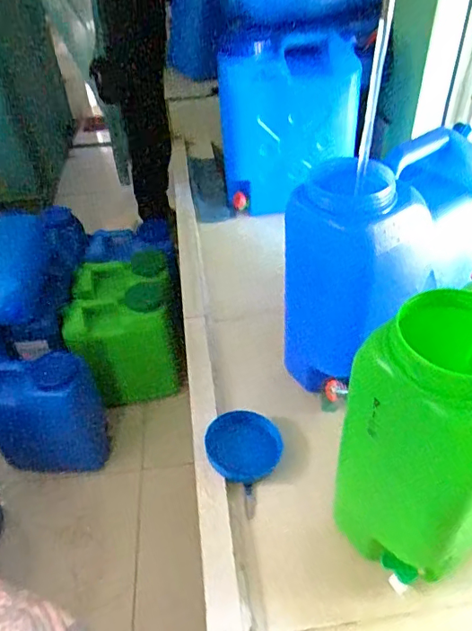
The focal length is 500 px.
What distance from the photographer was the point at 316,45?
1216 mm

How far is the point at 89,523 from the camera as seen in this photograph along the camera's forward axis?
153.9cm

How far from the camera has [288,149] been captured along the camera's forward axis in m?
1.393

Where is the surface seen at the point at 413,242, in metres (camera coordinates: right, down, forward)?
(0.248, -0.102, 0.706)

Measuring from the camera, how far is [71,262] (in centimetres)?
189.5

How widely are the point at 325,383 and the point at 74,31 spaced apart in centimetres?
242.4

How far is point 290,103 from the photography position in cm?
129.7

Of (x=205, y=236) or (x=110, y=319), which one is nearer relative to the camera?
(x=205, y=236)

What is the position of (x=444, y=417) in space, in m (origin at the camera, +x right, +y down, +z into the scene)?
(0.187, 0.091, 0.452)

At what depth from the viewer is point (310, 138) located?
1.352 m

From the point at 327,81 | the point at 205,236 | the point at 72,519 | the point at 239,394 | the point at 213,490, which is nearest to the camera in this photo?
the point at 213,490

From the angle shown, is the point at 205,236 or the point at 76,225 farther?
the point at 76,225

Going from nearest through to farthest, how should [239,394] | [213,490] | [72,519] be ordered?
[213,490] → [239,394] → [72,519]

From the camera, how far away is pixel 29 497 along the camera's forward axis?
1.548m

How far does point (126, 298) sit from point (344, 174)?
3.592 feet

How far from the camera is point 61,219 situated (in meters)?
1.778

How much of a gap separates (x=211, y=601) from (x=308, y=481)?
263 millimetres

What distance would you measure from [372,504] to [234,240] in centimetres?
82.1

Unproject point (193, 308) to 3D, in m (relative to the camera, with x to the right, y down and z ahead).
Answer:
(-0.099, -0.016, 1.173)

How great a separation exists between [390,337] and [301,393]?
547mm

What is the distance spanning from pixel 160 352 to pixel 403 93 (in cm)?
105.6

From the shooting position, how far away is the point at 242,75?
4.098ft

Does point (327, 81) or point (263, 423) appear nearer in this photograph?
point (263, 423)
